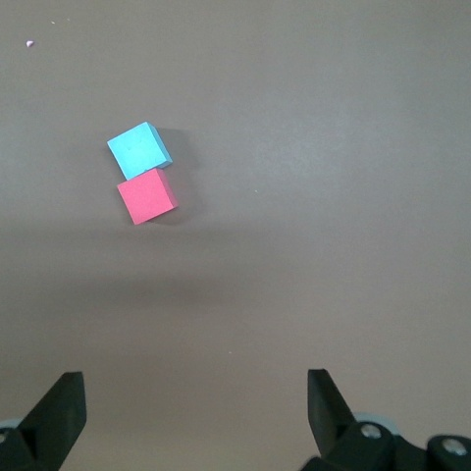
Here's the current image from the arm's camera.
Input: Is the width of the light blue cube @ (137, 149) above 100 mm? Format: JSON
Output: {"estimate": false}
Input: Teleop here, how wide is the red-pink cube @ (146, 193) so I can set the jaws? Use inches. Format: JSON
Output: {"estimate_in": 2.6}
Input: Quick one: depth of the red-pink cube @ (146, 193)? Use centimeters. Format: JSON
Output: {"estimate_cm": 51.6}
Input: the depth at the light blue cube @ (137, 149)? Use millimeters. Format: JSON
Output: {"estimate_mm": 508}
